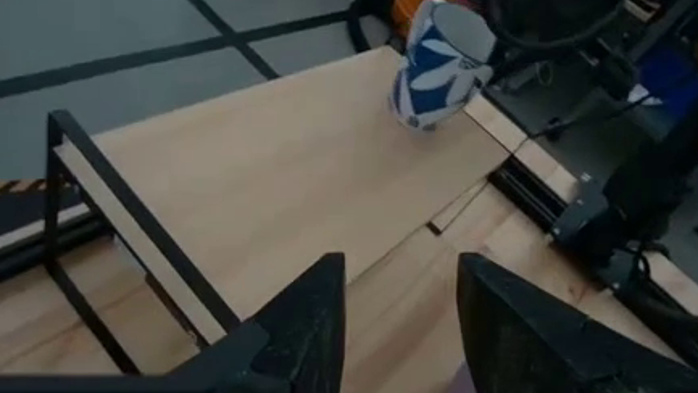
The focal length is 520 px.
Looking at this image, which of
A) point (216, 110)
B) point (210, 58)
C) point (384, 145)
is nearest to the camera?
point (216, 110)

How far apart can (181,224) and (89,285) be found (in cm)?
16.1

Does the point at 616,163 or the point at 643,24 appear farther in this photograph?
the point at 616,163

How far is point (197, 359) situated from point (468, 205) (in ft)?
2.278

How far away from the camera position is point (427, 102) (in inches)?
19.85

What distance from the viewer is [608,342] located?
0.220ft

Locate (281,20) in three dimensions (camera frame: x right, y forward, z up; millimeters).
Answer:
(-316, 2445, 828)

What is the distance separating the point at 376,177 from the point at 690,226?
2.860 metres

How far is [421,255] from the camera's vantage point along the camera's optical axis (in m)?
0.636

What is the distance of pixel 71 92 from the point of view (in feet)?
5.488

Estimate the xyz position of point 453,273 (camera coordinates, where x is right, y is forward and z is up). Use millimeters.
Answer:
(128, 637, -94)

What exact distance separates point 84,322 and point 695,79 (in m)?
2.873

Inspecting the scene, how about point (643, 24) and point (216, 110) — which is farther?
point (643, 24)

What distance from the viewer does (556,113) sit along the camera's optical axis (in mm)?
2885

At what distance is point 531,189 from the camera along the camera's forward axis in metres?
0.798

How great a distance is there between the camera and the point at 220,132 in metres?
0.425

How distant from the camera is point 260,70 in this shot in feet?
7.012

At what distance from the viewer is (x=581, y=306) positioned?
690mm

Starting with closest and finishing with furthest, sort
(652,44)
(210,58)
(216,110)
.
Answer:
(216,110), (210,58), (652,44)

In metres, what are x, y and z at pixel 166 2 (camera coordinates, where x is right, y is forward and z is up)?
(-0.759, 2.177, 0.811)

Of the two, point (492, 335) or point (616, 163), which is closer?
point (492, 335)

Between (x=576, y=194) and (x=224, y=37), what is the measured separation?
173.4cm

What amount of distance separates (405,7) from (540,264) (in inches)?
85.17
